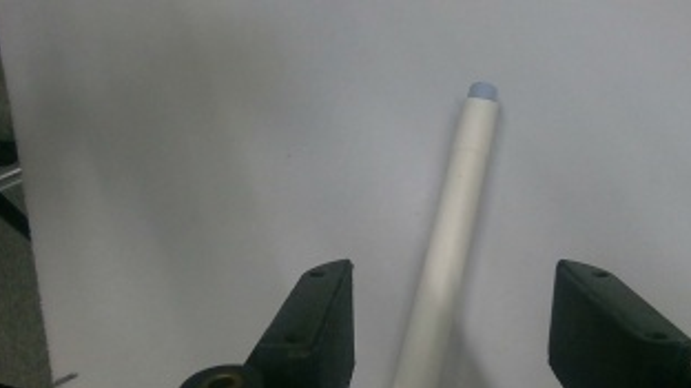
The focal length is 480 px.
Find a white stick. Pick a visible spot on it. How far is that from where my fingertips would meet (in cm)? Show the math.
Where the fingertips would meet: at (440, 293), depth ≈ 11.2 cm
White stick: at (437, 298), depth ≈ 14.6 cm
Forward = object depth - fingertip depth = 14.6 - 11.2 = 3.4 cm
Right of the fingertips ≈ 0.2 cm
Down from the fingertips ≈ 0.3 cm
Straight-line distance = sqrt(forward^2 + right^2 + down^2) = sqrt(3.4^2 + 0.2^2 + 0.3^2) = 3.4 cm
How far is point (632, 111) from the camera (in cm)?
17.3
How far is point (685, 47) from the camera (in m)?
0.180
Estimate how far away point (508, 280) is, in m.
0.156
